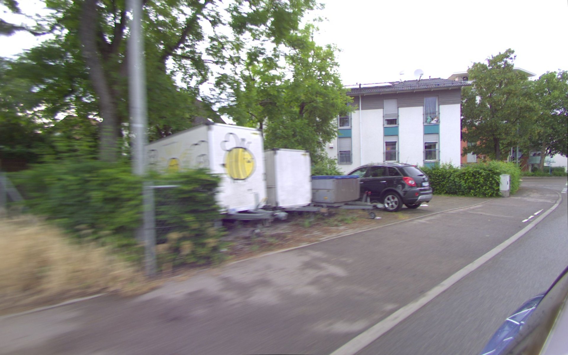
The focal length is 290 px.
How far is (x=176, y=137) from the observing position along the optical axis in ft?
23.3

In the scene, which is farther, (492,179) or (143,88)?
(492,179)

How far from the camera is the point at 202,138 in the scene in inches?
252

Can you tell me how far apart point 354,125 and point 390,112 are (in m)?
2.98

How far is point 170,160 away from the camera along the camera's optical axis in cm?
731

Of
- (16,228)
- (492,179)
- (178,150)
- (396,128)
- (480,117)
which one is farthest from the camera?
(480,117)

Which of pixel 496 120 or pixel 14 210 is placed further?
pixel 496 120

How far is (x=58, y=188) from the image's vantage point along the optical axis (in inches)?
161

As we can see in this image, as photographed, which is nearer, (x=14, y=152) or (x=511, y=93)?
(x=14, y=152)

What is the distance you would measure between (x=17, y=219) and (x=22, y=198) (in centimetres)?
103

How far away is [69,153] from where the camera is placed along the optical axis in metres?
3.98

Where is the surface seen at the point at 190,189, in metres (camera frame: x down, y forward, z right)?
(0.21, 4.29, -1.31)

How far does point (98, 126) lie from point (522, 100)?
29.1m

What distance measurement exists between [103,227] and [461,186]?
18.4 metres

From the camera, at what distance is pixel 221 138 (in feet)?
21.1

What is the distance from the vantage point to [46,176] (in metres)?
4.29

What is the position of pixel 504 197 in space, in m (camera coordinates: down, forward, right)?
(1.20, 15.60, 11.93)

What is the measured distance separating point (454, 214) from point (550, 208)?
5248 mm

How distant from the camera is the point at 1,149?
10.4m

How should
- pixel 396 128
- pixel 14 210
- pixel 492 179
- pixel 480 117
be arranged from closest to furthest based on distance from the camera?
pixel 14 210
pixel 492 179
pixel 396 128
pixel 480 117

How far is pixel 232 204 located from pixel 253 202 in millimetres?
613

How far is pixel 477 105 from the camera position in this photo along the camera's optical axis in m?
27.0

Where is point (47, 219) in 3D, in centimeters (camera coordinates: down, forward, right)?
(66, 446, -353)
